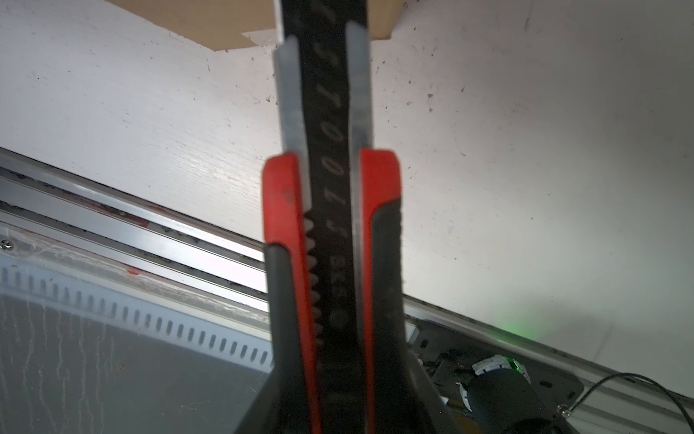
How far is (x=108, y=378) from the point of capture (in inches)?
11.41

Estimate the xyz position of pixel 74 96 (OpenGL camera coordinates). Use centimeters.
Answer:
(-21.3, 8.8, -20.6)

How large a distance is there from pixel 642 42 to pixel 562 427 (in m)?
0.28

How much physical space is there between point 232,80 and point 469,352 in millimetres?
320

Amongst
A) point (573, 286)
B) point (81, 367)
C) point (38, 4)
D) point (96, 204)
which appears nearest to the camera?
point (38, 4)

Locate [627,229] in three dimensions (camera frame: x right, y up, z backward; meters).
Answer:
(0.257, -0.010, -0.242)

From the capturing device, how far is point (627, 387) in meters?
0.30

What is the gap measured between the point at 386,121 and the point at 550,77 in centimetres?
13.0

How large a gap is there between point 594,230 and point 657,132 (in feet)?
0.28

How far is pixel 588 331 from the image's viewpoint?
27.8cm

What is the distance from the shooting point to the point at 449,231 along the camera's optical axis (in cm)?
24.3

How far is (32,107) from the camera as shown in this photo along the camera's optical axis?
0.685 ft

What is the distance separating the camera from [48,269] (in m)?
0.25

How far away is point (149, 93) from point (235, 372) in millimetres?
263

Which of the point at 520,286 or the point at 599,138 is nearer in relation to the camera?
the point at 599,138

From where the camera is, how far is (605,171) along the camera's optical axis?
0.739 feet

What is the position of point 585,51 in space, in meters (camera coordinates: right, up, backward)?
(0.180, 0.117, -0.197)

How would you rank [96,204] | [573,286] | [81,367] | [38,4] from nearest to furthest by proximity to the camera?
1. [38,4]
2. [96,204]
3. [573,286]
4. [81,367]

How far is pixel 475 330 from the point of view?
275 millimetres

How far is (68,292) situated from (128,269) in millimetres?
68

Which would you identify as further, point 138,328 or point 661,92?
point 138,328

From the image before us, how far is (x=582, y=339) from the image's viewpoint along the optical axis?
28.1 cm

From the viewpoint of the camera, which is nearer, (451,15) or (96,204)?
(451,15)
